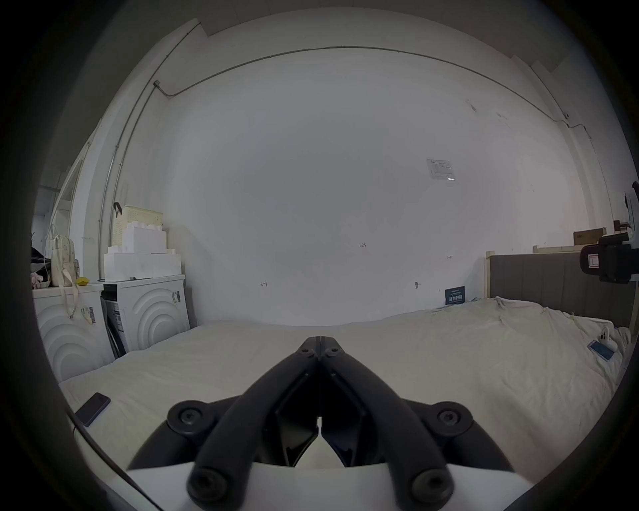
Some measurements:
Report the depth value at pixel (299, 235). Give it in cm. 117.5cm.
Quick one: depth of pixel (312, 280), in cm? 116.2cm.
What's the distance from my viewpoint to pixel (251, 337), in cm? 89.1cm.
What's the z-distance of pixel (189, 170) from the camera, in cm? 126.0cm.
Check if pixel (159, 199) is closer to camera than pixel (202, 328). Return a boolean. False
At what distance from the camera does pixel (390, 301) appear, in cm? 112.1cm.
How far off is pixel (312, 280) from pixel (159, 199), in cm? 159.5cm.
